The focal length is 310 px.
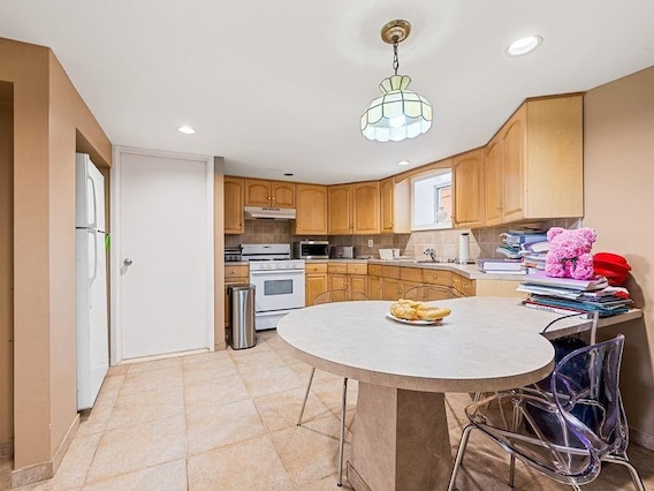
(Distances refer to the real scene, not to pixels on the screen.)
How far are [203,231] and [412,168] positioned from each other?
2.53 m

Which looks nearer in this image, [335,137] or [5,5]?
[5,5]

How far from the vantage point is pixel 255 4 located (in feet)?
3.88

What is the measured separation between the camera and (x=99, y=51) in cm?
145

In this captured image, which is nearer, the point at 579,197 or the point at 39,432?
the point at 39,432

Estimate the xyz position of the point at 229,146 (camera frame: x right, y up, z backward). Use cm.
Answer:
(-92, 93, -287)

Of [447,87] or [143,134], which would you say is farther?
[143,134]

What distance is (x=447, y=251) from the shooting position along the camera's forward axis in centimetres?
371

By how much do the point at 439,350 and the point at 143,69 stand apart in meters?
1.94

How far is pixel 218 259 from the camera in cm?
315

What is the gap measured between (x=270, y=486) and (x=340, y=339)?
91 cm

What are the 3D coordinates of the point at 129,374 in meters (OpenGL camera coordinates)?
(-1.71, -1.10, -2.59)

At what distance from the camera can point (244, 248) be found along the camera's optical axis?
4.37m

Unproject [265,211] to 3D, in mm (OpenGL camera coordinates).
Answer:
(-848, 465, -4165)

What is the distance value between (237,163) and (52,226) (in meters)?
2.18

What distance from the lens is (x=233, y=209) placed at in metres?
4.00

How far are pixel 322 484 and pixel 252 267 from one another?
2.64m

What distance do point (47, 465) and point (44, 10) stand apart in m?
2.01

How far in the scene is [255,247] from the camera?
4454 mm

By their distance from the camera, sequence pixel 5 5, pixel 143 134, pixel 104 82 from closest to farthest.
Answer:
1. pixel 5 5
2. pixel 104 82
3. pixel 143 134

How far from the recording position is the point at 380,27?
1.31 meters

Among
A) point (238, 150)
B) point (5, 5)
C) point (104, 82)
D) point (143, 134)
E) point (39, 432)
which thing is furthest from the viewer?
point (238, 150)

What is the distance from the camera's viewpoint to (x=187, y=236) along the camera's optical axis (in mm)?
3054
